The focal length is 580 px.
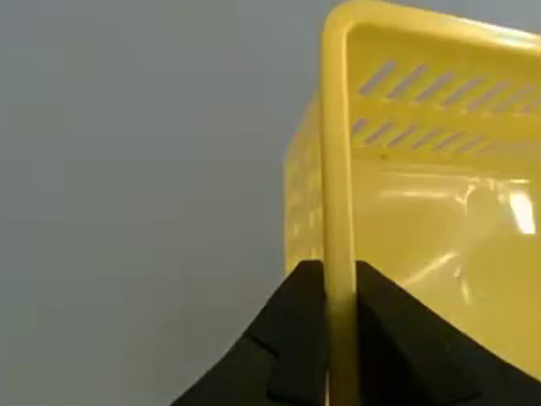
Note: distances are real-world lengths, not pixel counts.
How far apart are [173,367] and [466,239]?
140 mm

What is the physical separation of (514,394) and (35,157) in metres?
0.24

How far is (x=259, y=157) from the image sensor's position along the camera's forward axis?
273 millimetres

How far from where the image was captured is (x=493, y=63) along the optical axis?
13.0cm

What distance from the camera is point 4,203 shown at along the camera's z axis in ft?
0.83

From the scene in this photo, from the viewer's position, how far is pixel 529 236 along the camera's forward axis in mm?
182

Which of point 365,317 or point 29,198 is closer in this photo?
point 365,317

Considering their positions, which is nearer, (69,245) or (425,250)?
(425,250)

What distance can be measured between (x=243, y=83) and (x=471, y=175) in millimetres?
132

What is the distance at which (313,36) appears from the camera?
28.6cm

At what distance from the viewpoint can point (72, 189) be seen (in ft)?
0.85

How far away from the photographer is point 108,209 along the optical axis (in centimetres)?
25.9

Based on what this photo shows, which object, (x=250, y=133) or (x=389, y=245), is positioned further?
(x=250, y=133)

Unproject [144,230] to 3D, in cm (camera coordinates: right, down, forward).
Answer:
(-5.5, 1.2, 26.0)

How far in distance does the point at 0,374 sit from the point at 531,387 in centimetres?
23.3

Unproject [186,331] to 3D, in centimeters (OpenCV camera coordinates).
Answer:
(-3.6, 5.6, 25.6)

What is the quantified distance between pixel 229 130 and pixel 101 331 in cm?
10.5

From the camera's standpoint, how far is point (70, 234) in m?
0.26

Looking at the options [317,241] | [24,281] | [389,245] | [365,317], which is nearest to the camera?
[365,317]

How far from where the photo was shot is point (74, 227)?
25.6 centimetres

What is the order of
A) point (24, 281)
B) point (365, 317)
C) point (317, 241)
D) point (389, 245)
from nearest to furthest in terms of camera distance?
point (365, 317), point (317, 241), point (389, 245), point (24, 281)

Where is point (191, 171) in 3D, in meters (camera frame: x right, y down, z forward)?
(-0.035, -0.014, 0.267)

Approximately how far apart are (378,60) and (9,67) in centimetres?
19.6
